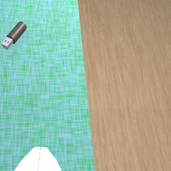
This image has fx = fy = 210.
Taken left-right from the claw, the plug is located 3.7 cm to the left.
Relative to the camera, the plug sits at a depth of 24.5 cm.
